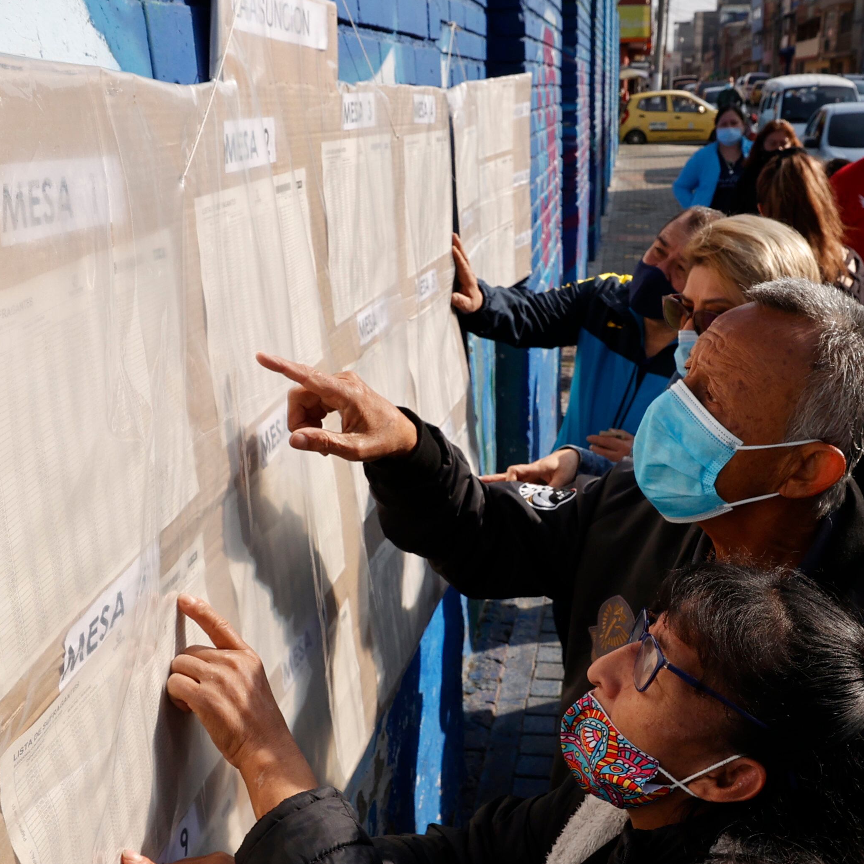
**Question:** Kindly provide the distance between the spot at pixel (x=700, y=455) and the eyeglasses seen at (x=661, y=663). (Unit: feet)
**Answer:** about 1.1 feet

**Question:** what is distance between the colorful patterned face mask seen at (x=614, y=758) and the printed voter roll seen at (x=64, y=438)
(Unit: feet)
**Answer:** about 1.6 feet

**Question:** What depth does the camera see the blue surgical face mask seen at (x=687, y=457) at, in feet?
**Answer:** about 4.6 feet

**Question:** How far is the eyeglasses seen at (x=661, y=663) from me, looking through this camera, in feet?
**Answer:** about 3.6 feet

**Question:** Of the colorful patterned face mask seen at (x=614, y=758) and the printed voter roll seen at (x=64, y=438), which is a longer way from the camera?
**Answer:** the colorful patterned face mask

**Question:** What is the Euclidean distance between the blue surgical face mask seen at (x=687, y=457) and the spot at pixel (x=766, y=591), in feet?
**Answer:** about 1.0 feet

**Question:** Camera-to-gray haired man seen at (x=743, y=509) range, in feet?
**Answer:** about 4.6 feet

